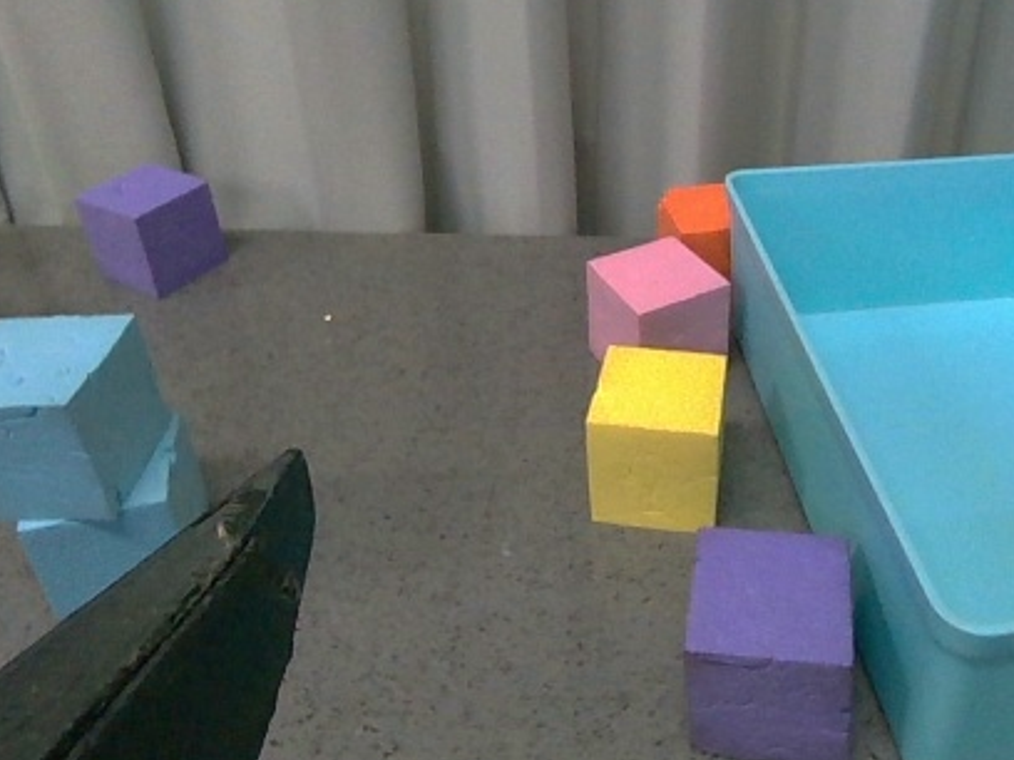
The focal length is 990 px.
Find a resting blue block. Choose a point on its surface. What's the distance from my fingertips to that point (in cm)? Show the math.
Where the fingertips would meet: pixel (695, 477), depth ~ 10.0 cm
Resting blue block: pixel (50, 416), depth ~ 35.9 cm
Ahead = object depth - fingertip depth = 35.9 - 10.0 = 25.9 cm
Right of the fingertips ~ -21.5 cm
Down from the fingertips ~ 3.6 cm
Straight-line distance = sqrt(ahead**2 + right**2 + down**2) = sqrt(25.9**2 + (-21.5)**2 + 3.6**2) = 33.9 cm
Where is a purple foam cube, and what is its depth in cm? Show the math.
Pixel: (150, 219)
Opposite edges: (96, 253), (214, 206)
Size in pixels = sqrt((214 - 96)**2 + (253 - 206)**2) = 127 px
True size ~ 8.0 cm
Depth = focal length * true size / size in pixels = 990 * 8.0 / 127 = 62.4 cm
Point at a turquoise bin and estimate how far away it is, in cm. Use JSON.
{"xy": [972, 331], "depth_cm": 59.7}
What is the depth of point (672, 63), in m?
0.670
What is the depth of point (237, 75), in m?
0.668
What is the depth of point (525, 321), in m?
0.615
